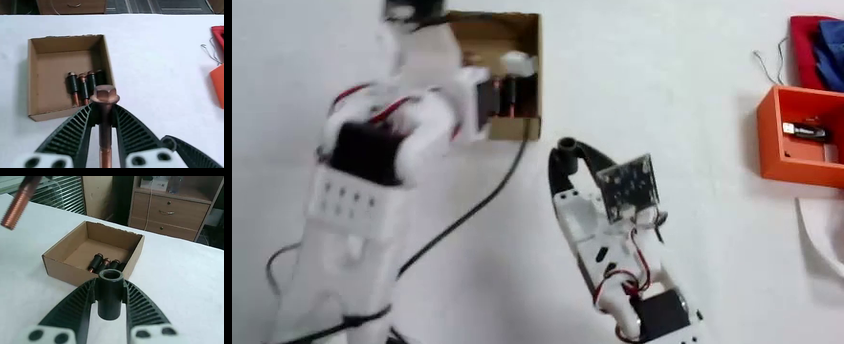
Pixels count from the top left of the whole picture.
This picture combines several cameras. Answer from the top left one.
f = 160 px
Q: Tell me the distance from the viewpoint to the bolt at (104, 105).
[A] 12.2 cm [B] 4.1 cm [C] 2.4 cm [D] 7.0 cm
A: [A] 12.2 cm
Q: Between the surface at (17, 6) and the surface at (219, 68), which is at greater depth?
[A] the surface at (17, 6) [B] the surface at (219, 68)
A: [A] the surface at (17, 6)
Q: Judging from the image, how far is the cardboard box at (52, 45) from the bolt at (104, 105)?
[A] 29.4 cm [B] 12.1 cm [C] 18.9 cm
A: [A] 29.4 cm
Q: Which one is farther, camera-wise: the surface at (179, 102) or the surface at (75, 149)?
[A] the surface at (179, 102) [B] the surface at (75, 149)
A: [A] the surface at (179, 102)
Q: does the surface at (219, 98) sit closer to the lens than the surface at (212, 150) does
[A] No [B] Yes
A: [A] No
Q: The surface at (139, 101) is how far from the surface at (219, 98)?
[A] 10.8 cm [B] 20.8 cm
A: [B] 20.8 cm
